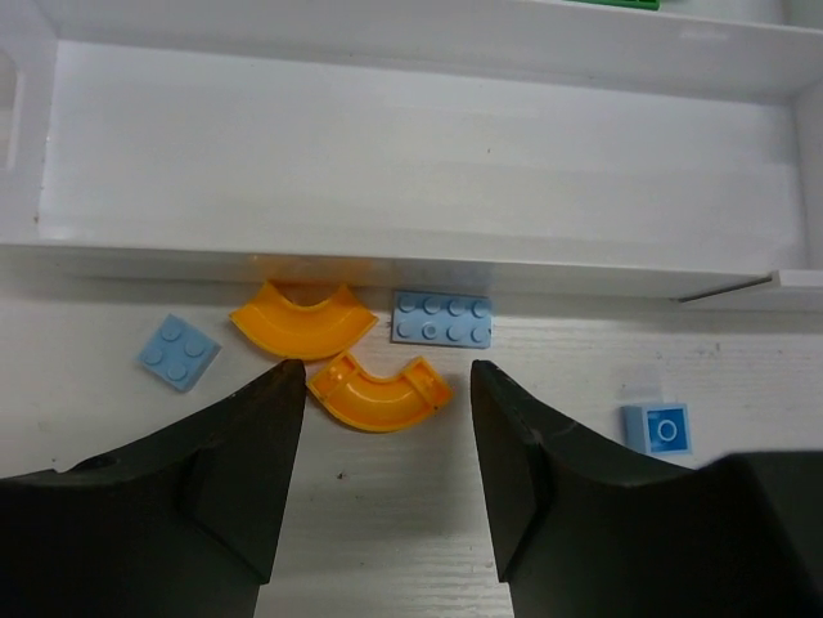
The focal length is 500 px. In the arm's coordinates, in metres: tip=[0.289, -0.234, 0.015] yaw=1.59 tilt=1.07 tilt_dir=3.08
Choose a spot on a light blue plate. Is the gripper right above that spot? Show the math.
Light blue plate: at (443, 319)
Going straight down, the gripper lands at: (392, 372)
Gap right in the picture ≈ 0.016 m
Gap up in the picture ≈ 0.017 m
Picture right, in the arm's axes = (cos(yaw), sin(yaw)) = (cos(1.59), sin(1.59)) = (-0.019, 1.000)
Picture up, in the arm's axes = (-sin(yaw), cos(yaw)) = (-1.000, -0.019)
Move = gap right × picture right + gap up × picture up = 0.016 × (-0.019, 1.000) + 0.017 × (-1.000, -0.019) = (-0.017, 0.016) m
Target = tip + move = (0.289, -0.234) + (-0.017, 0.016) = (0.272, -0.218) m
Distance to move = √((-0.017)² + 0.016²) = 0.023 m
Lined up (within 0.02 m)? 0.023 ≥ 0.02, so no
